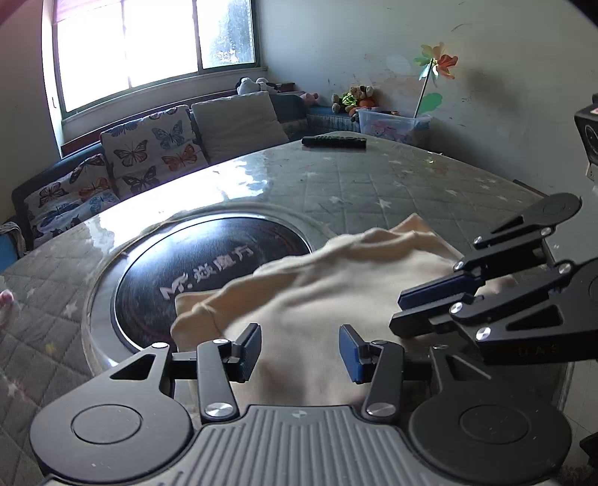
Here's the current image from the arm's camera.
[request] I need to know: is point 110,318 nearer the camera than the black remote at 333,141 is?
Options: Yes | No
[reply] Yes
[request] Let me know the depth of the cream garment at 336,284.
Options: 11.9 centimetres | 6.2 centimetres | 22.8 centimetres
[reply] 22.8 centimetres
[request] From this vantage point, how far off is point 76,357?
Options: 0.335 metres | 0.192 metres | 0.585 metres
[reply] 0.192 metres
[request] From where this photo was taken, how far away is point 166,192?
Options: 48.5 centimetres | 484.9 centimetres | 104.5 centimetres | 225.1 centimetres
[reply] 48.5 centimetres
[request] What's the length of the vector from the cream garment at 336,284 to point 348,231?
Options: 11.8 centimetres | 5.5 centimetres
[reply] 11.8 centimetres
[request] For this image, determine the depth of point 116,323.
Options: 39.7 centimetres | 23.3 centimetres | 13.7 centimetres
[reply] 23.3 centimetres
